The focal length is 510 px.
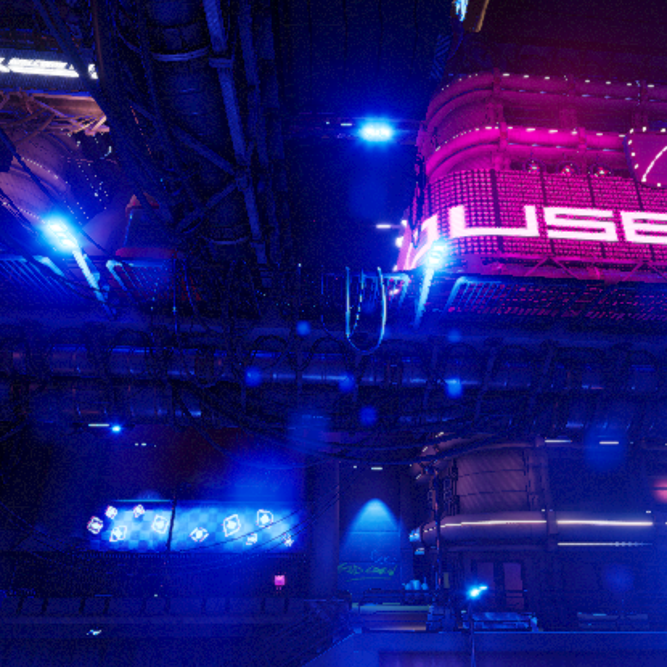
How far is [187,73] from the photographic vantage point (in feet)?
29.2

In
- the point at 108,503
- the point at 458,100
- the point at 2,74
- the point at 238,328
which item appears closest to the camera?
the point at 238,328

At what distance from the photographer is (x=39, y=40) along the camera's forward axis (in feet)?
143

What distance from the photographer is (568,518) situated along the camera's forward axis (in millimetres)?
22373

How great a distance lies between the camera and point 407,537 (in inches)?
1366

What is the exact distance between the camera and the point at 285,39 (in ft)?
43.2

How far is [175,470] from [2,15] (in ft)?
127

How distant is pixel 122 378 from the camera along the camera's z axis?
14.5 meters

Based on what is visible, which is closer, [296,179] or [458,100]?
[296,179]

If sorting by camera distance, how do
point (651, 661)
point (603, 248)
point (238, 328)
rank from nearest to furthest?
point (238, 328), point (651, 661), point (603, 248)

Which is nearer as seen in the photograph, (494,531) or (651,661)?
(651,661)

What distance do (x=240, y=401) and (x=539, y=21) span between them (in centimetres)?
6846

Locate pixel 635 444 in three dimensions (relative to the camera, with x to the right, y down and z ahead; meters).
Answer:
(14.84, 5.47, 23.99)

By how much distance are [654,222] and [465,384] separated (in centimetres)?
2211

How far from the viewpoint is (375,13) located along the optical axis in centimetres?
1280

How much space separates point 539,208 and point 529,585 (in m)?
19.7

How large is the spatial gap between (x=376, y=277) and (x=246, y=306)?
342cm

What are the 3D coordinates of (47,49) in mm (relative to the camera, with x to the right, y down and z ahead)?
(-22860, -22808, 44241)

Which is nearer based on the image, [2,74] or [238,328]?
[238,328]

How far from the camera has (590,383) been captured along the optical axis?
13718 mm

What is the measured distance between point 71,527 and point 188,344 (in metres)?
19.3

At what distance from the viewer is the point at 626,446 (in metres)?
24.1

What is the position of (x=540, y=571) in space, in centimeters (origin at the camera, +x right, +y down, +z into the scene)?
(938, 1075, 2212)
